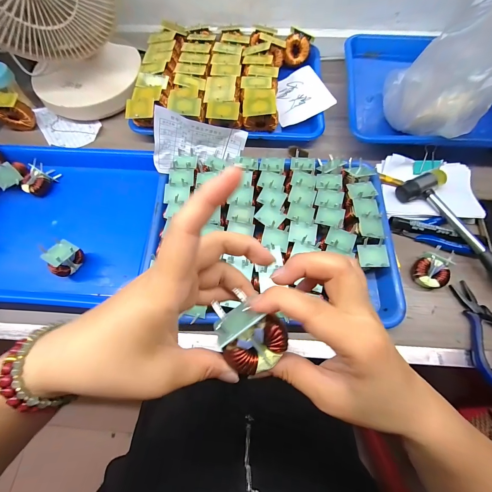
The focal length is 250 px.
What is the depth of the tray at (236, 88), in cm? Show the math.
Endpoints: (125, 111), (324, 121)
Physical size ≈ 35.5 cm
Apparent size = √((324 - 125)² + (121 - 111)²) = 199 px
Depth = focal length · physical size / apparent size = 250 · 35.5 / 199 = 44.6 cm
